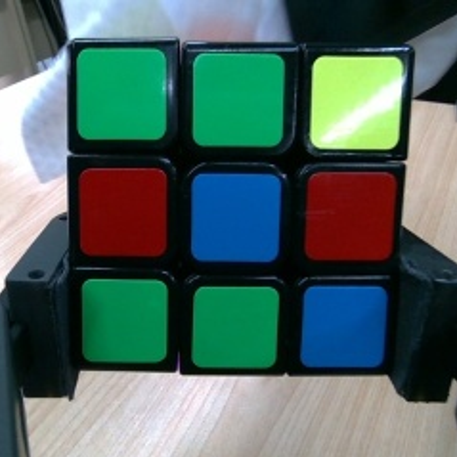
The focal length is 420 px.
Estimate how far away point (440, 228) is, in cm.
25.4
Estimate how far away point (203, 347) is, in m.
0.079
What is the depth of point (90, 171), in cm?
7.6
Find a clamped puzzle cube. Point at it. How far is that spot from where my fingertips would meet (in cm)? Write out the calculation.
Where the fingertips would meet: at (212, 236), depth ≈ 11.2 cm
Clamped puzzle cube: at (239, 138), depth ≈ 7.5 cm
Ahead = object depth - fingertip depth = 7.5 - 11.2 = -3.7 cm
Right of the fingertips ≈ 0.2 cm
Down from the fingertips ≈ -1.8 cm
Distance = √(ahead² + right² + down²) = √((-3.7)² + 0.2² + (-1.8)²) = 4.1 cm
